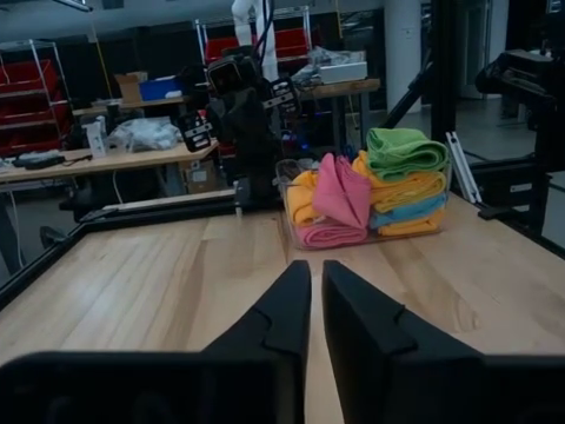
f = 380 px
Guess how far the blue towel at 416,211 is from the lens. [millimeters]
555 mm
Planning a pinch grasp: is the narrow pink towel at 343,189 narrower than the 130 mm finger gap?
yes
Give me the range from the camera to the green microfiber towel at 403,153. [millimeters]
526 mm
